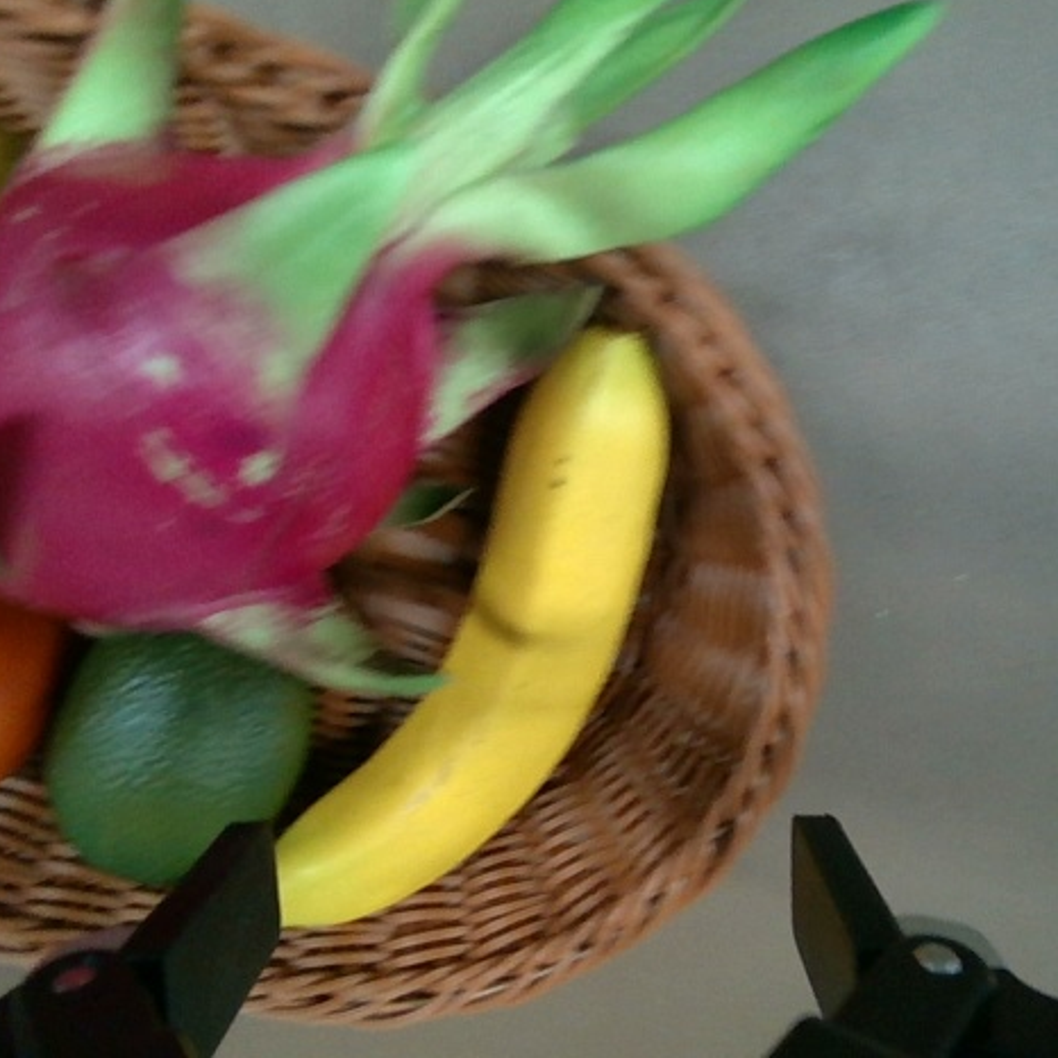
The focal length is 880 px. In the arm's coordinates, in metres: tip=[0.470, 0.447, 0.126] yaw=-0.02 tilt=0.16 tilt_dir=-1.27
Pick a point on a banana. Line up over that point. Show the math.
Banana: pixel (532, 650)
Spot straight below the gripper: (536, 673)
Offset right in the image ≈ 0.000 m
Offset up in the image ≈ 0.007 m
Image right, in the arm's axes = (cos(yaw), sin(yaw)) = (cos(-0.02), sin(-0.02)) = (1.000, -0.020)
Image up, in the arm's axes = (-sin(yaw), cos(yaw)) = (0.020, 1.000)
Move = offset right × image right + offset up × image up = 0.000 × (1.000, -0.020) + 0.007 × (0.020, 1.000) = (0.000, 0.007) m
Target = tip + move = (0.470, 0.447) + (0.000, 0.007) = (0.470, 0.454) m
Length of the move = √(0.000² + 0.007²) = 0.007 m
Lined up to begin with (within 0.02 m)? 0.007 < 0.02, so yes
